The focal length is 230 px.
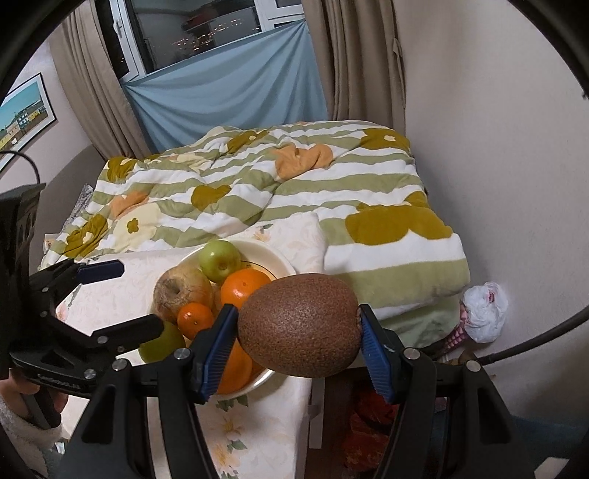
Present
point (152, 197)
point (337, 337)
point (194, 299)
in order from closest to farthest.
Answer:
point (337, 337), point (194, 299), point (152, 197)

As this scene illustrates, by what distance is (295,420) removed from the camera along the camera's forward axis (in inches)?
6.42

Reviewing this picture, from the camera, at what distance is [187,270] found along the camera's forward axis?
0.757 feet

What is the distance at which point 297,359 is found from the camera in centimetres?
8.9

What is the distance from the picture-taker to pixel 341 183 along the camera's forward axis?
673mm

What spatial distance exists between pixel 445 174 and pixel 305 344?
87.4cm

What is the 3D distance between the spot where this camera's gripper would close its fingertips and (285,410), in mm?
120

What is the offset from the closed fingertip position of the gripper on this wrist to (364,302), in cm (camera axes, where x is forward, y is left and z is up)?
(26.6, -12.5, -5.7)

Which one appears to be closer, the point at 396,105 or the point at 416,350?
the point at 416,350

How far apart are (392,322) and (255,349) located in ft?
1.340

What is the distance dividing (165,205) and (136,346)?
0.786 meters

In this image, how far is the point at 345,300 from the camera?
9.9 centimetres

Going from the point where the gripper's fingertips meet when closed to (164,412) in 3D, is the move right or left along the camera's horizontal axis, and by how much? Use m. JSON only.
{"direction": "left", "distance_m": 0.039}

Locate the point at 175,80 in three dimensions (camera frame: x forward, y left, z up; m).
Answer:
(1.003, 0.784, 1.123)

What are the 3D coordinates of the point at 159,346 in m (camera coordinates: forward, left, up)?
(0.174, 0.129, -0.090)

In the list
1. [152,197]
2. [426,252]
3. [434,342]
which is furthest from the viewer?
[152,197]

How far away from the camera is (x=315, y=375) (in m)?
0.091

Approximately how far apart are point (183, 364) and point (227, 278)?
6.70 inches

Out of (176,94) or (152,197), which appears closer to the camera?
(152,197)

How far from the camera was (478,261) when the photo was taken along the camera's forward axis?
524mm

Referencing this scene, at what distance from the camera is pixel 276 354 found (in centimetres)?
9.3

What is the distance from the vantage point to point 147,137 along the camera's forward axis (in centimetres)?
127.4

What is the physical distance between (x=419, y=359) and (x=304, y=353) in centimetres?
4.7

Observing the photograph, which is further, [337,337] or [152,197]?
[152,197]

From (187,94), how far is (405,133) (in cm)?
136.8

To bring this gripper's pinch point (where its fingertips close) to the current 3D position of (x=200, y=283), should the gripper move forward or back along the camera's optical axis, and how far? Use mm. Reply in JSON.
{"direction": "forward", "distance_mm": 97}

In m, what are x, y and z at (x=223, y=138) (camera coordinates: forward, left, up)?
(1.039, 0.377, 0.594)
